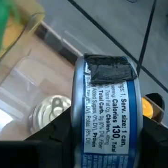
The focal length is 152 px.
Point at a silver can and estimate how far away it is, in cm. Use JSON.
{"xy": [49, 114], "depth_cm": 24.1}
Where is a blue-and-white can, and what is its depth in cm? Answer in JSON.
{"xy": [105, 107], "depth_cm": 7.0}
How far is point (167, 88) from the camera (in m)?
2.274
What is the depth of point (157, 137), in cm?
6.1
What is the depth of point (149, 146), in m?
0.064
